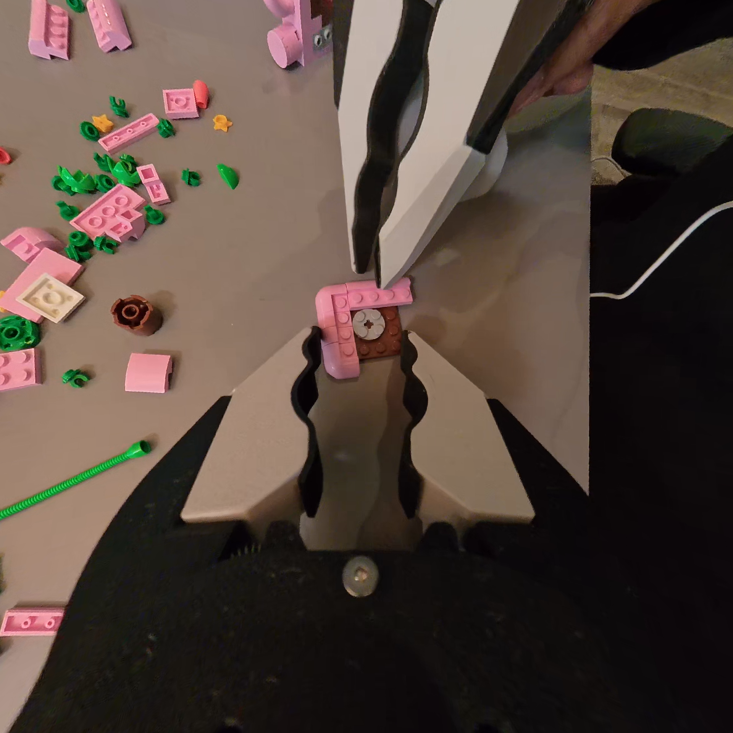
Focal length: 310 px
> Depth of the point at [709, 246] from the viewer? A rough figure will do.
Around 13 centimetres
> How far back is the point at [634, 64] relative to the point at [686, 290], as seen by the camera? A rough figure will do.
Around 2 centimetres
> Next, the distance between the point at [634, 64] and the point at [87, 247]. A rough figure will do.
Around 29 centimetres
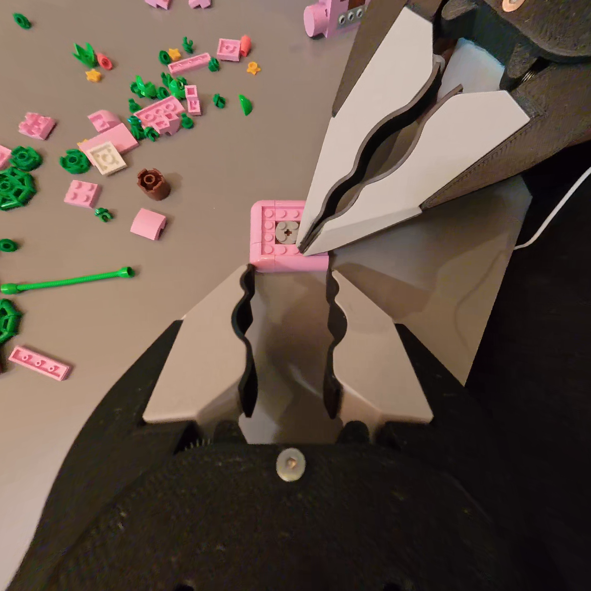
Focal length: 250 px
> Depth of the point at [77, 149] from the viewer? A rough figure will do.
Around 16 centimetres
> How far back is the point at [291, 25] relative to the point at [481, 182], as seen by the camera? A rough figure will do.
Around 11 centimetres
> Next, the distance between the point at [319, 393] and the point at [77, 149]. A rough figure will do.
Around 22 centimetres
